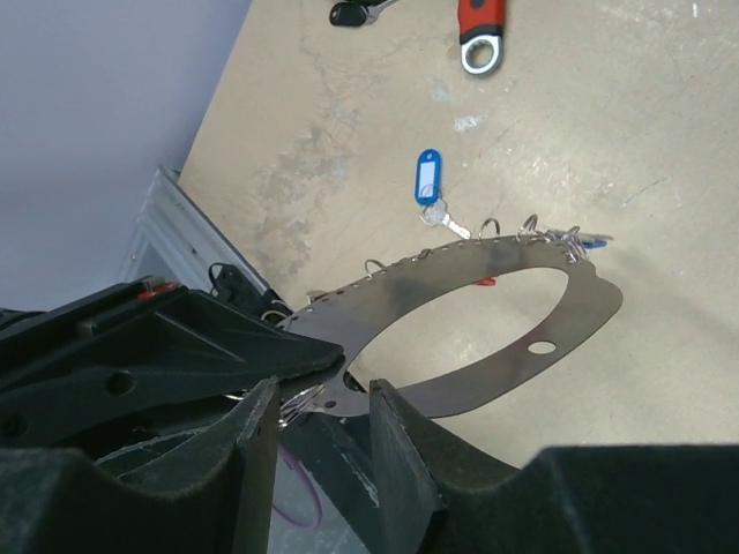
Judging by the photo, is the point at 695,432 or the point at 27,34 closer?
the point at 695,432

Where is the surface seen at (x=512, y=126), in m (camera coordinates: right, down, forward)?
(0.110, -0.117, 0.401)

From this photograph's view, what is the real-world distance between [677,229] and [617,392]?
0.384 feet

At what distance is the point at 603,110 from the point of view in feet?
1.20

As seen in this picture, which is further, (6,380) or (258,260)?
(258,260)

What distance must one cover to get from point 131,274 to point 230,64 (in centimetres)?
33.3

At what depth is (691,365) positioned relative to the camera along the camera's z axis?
0.34 metres

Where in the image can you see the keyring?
(479,312)

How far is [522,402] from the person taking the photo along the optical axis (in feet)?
1.30

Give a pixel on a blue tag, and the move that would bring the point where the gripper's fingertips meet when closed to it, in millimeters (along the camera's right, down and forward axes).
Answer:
(427,179), offset (62, -111, 288)

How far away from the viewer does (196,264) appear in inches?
24.52

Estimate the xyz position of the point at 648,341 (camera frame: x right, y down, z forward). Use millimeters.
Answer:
(186, 43, 349)

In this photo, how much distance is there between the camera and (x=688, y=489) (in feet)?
0.11

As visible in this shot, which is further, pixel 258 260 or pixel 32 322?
pixel 258 260

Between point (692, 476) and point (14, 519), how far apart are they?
4.4 centimetres

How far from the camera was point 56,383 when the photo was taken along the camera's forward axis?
0.506 ft

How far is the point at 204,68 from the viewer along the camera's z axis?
606 millimetres

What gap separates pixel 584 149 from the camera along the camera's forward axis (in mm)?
371

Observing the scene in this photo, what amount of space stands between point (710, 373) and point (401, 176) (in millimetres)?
273
